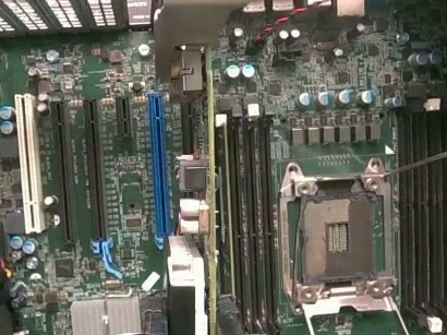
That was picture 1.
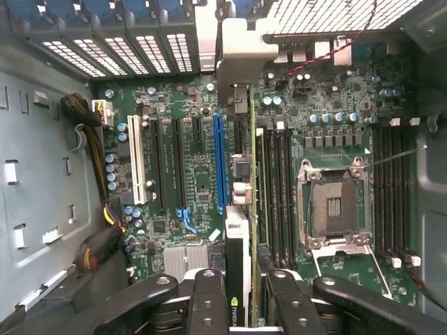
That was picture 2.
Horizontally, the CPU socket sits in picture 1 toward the right.
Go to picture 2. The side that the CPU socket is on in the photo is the right.
